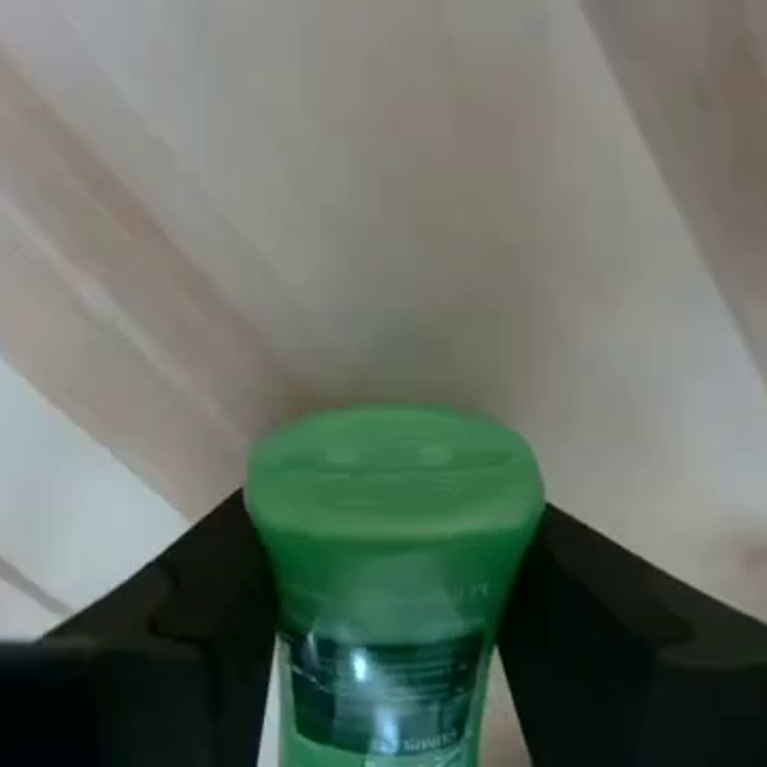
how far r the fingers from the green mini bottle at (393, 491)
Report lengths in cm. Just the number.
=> 2.9
